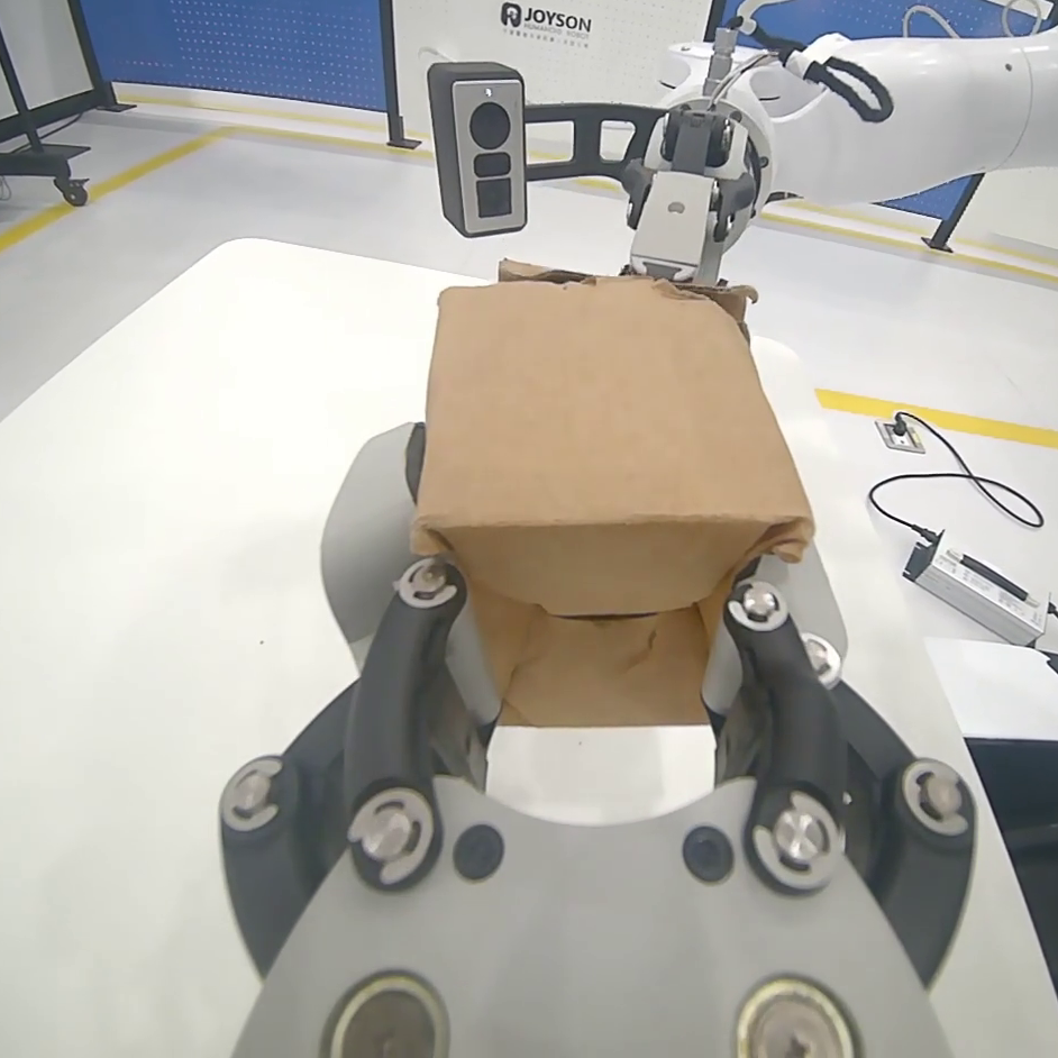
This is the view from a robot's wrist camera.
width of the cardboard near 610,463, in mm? About 70mm.
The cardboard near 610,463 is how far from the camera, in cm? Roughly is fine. The depth is 10cm.
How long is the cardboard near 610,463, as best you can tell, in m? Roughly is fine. About 0.11m.
